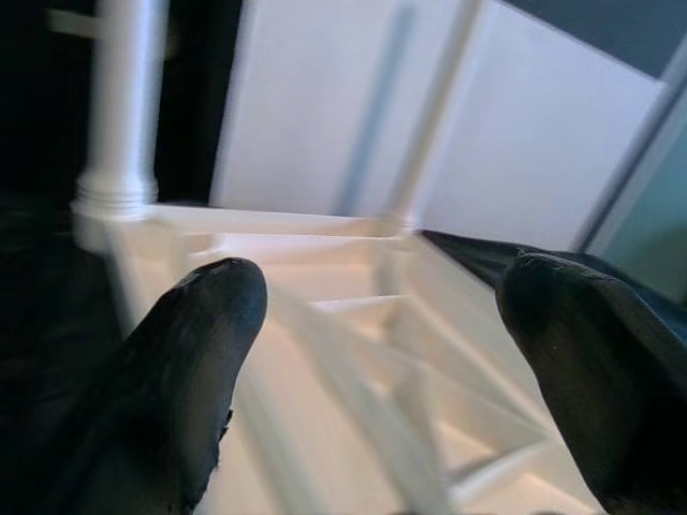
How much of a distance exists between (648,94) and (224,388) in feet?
3.51

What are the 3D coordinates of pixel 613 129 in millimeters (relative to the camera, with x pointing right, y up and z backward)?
(536, 265, -873)

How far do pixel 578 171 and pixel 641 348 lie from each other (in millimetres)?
944

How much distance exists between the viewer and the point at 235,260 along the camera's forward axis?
98 mm

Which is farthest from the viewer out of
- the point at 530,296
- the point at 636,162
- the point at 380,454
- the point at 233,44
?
the point at 636,162

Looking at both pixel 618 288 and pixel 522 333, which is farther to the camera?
pixel 522 333

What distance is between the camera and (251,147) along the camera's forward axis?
1.963ft

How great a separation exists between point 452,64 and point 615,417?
545 millimetres

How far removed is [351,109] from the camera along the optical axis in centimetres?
63.0

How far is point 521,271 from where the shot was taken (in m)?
0.09

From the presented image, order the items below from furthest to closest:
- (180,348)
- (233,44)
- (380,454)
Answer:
(233,44) → (380,454) → (180,348)

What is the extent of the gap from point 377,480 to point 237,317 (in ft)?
0.62

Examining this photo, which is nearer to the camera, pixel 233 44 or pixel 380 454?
pixel 380 454

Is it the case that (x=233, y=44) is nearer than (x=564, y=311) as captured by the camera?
No

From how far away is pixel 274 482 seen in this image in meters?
0.21

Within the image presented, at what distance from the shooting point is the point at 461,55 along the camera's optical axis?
525 mm

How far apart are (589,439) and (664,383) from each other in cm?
1.9

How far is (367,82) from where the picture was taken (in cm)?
62.0

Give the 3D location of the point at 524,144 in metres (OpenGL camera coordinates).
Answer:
(0.330, 0.218, -0.816)

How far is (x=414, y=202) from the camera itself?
1.912ft

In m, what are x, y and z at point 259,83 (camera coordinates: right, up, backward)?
(-0.119, 0.232, -0.567)

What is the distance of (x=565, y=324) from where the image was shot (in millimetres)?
77
